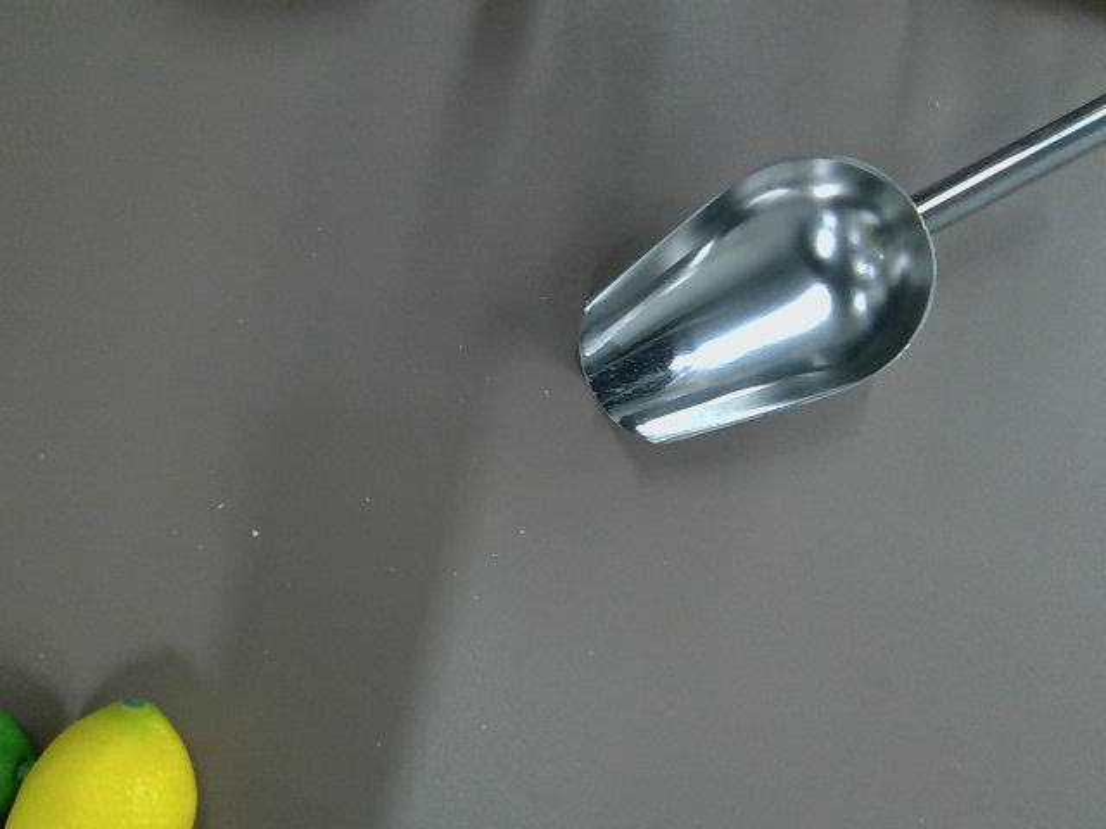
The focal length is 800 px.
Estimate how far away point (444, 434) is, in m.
0.359
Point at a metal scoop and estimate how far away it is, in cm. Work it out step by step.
Location: (788, 292)
Opposite edges: (822, 159), (883, 367)
Size in pixels = √((883 − 822)² + (367 − 159)²) = 217 px
Physical size ≈ 8.9 cm
Depth = focal length × physical size / size in pixels = 800 × 8.9 / 217 = 32.8 cm
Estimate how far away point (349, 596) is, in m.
0.355
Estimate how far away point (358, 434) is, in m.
0.358
